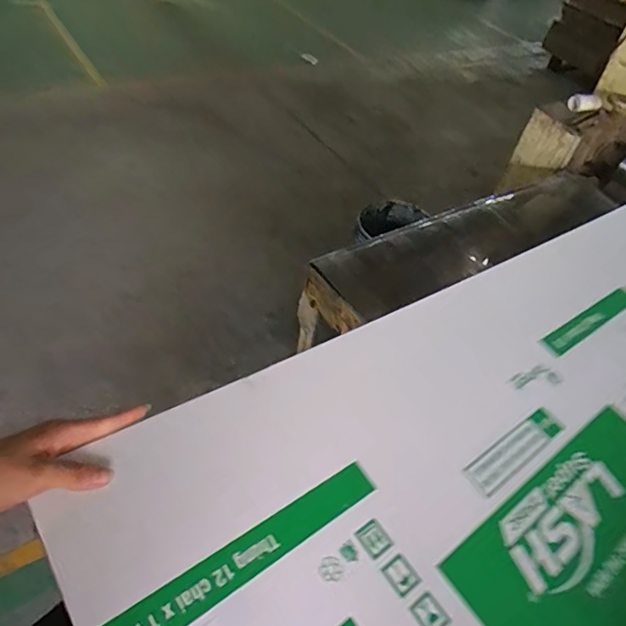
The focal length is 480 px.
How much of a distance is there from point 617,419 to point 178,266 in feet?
5.274

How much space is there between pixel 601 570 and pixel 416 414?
25.2 centimetres

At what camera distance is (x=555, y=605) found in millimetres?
485

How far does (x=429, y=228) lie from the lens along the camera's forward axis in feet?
3.521

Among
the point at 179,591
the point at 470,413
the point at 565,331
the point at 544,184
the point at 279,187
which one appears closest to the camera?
the point at 179,591

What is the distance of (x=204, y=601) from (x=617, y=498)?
500mm

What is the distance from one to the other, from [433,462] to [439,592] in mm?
138

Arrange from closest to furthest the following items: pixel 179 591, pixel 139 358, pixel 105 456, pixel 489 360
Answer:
pixel 179 591 → pixel 105 456 → pixel 489 360 → pixel 139 358

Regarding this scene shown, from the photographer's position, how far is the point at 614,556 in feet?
1.757

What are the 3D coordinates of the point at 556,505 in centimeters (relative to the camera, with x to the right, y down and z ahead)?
(28.7, 22.7, 56.4)

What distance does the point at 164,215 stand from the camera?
195.0cm

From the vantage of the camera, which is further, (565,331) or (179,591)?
(565,331)

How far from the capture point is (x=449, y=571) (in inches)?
19.15

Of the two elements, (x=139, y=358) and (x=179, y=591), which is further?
(x=139, y=358)

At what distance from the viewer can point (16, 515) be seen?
129.9 cm

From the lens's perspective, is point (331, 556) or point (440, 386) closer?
point (331, 556)

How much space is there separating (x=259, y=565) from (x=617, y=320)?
733mm

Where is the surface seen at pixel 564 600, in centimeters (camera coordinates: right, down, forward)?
(25.6, 29.3, 49.0)

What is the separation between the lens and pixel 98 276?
5.971 ft

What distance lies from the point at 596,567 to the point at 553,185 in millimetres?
1119

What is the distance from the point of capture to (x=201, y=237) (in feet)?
6.391

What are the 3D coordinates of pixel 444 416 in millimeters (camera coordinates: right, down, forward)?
(167, 133, 613)

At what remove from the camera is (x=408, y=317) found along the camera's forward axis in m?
0.700
